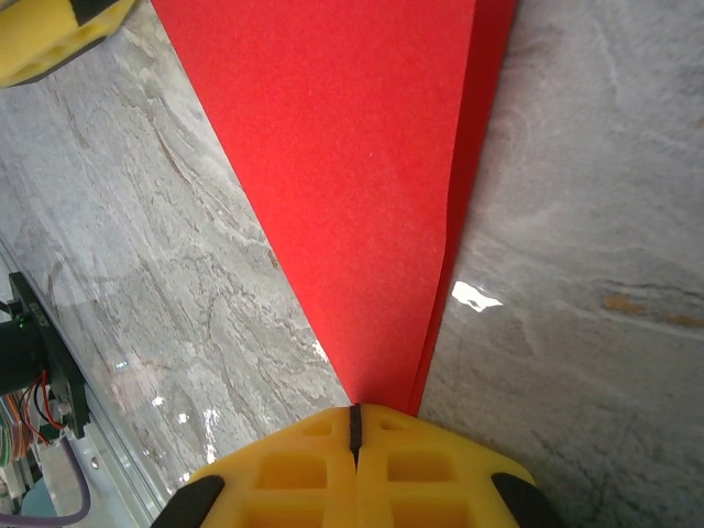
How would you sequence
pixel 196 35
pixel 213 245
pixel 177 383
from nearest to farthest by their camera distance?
pixel 196 35 → pixel 213 245 → pixel 177 383

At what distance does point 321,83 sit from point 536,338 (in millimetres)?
55

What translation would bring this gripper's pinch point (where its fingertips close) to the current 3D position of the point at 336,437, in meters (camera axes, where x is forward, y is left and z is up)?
(-0.018, 0.004, 0.005)

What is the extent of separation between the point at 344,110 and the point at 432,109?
1.7cm

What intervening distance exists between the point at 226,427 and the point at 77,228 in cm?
15.7

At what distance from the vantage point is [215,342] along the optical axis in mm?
141

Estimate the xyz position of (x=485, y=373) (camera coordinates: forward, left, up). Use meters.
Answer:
(0.071, -0.022, -0.018)

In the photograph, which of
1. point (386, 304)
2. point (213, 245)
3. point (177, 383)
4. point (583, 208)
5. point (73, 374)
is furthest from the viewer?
point (73, 374)

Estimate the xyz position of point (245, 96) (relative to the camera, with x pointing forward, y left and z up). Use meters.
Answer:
(0.092, 0.023, 0.036)

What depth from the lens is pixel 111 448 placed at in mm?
306

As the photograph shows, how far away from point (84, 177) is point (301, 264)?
0.551 feet

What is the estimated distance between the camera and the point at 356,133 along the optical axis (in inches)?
2.85

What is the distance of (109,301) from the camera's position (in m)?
0.222

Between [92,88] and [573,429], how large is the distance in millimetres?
198

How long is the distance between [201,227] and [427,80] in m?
0.091

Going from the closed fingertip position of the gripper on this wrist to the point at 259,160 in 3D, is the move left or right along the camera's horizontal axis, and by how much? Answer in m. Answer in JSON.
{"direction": "left", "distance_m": 0.022}

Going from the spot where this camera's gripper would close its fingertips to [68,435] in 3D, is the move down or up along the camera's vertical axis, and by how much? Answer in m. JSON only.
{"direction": "down", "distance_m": 0.134}

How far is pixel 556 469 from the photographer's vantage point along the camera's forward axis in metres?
0.065

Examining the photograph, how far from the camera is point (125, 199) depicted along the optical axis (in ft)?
0.561

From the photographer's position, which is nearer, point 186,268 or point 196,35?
point 196,35

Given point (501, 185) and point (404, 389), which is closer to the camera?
point (501, 185)

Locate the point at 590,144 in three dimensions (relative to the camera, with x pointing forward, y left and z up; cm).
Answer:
(5.2, -2.9, 1.5)

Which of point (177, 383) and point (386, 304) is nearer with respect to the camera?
point (386, 304)

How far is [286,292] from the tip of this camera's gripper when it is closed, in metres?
0.036

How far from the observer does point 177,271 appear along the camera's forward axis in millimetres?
150

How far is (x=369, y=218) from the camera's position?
76 millimetres

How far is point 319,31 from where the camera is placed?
0.234ft
